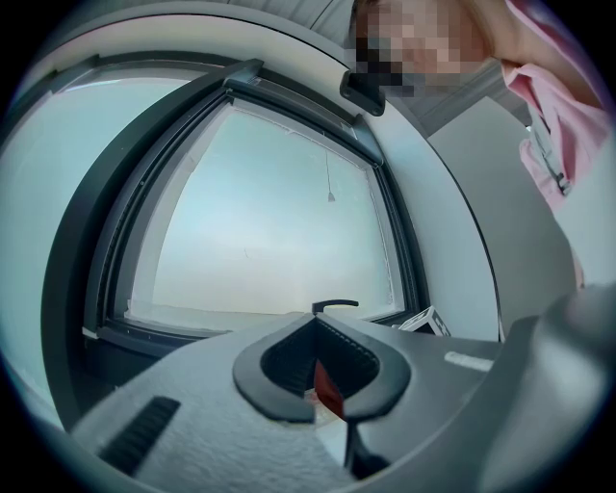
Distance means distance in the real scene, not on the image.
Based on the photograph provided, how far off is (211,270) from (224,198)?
17.4 centimetres

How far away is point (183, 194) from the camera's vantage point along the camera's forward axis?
265mm

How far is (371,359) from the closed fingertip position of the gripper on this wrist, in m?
0.057

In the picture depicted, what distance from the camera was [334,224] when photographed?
1.567ft

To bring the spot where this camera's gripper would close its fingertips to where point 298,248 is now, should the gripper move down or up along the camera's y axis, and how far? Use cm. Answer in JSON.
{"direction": "up", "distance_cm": 4.5}

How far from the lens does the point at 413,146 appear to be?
1.945 ft

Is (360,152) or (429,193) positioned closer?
(429,193)

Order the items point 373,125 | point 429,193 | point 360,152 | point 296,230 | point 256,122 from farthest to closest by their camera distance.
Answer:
point 373,125 > point 360,152 > point 429,193 > point 256,122 > point 296,230

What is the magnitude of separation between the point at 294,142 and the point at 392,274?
678 millimetres

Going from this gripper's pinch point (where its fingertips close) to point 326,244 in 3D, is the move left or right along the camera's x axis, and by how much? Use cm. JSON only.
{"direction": "right", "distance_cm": 3.9}

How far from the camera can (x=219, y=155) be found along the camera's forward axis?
1.111 feet

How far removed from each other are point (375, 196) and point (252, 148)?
588 mm

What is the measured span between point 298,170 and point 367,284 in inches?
18.09

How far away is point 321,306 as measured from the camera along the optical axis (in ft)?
1.039

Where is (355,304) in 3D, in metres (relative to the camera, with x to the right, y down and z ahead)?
(0.115, 0.153, 0.352)

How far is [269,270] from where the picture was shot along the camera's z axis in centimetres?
32.1

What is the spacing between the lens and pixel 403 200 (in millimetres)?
617

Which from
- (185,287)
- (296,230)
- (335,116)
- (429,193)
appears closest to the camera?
(185,287)

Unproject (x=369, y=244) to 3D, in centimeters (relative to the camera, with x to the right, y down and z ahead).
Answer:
(22.7, -0.6, 54.7)

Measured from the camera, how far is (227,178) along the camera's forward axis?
1.095ft

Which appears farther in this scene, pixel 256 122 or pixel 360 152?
pixel 360 152

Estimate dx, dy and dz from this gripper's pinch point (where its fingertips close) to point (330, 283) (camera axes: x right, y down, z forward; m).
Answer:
(0.046, 0.052, 0.285)

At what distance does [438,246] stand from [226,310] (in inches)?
28.74

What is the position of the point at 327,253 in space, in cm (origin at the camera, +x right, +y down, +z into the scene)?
(4.9, 2.4, 42.3)

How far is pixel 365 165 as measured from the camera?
70.1 centimetres

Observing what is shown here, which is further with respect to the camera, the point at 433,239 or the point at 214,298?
the point at 433,239

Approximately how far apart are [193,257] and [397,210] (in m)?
0.752
